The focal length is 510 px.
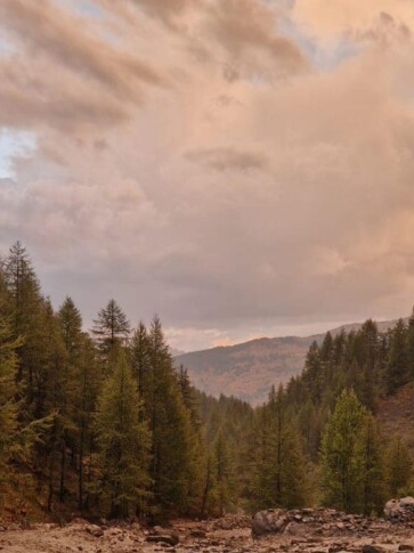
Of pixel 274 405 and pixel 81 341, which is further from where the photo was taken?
pixel 274 405

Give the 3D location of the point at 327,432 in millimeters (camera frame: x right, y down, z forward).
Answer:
(8583, 11526, 35890)

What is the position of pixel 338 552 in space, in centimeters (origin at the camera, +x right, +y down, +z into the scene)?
(416, 885, 1521)

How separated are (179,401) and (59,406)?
8346mm

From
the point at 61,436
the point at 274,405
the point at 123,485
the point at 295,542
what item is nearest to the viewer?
the point at 295,542

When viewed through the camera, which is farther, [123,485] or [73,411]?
[73,411]

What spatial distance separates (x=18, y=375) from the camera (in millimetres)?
35339

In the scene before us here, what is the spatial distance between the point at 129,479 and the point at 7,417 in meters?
9.77

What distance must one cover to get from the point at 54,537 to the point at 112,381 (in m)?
13.6

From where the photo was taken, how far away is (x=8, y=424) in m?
19.3

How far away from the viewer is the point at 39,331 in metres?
35.6

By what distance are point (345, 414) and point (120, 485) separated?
58.0 feet

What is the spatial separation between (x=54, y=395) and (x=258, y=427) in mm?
23109

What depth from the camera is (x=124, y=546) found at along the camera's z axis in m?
14.9

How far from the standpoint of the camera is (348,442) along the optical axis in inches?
1378

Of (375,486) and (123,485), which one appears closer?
(123,485)

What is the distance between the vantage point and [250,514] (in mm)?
36431

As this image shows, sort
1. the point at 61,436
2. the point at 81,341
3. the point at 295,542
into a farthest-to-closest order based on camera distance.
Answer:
the point at 81,341 → the point at 61,436 → the point at 295,542

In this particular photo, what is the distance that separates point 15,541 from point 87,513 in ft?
61.1

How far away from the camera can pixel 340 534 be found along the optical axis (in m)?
20.0

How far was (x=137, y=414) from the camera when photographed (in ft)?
93.4

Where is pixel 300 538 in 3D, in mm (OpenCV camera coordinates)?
(3812, 10796, 19475)

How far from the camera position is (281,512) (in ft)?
75.6
